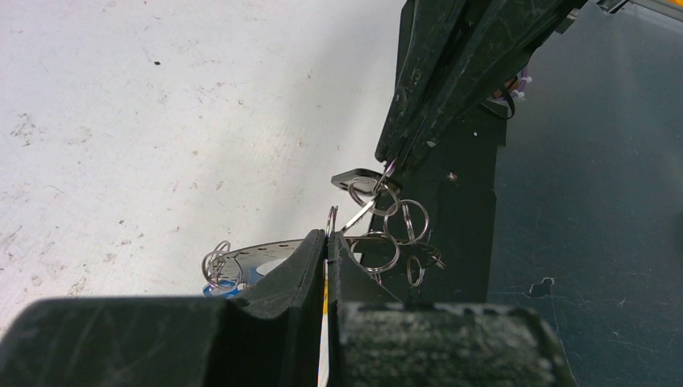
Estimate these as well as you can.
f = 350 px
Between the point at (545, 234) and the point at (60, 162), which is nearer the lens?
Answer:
The point at (60, 162)
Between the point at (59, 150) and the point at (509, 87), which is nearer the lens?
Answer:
The point at (59, 150)
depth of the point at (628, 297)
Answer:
Roughly 15.0 inches
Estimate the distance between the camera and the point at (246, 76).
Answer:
Roughly 15.9 inches
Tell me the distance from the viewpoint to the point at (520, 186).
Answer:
Roughly 16.3 inches
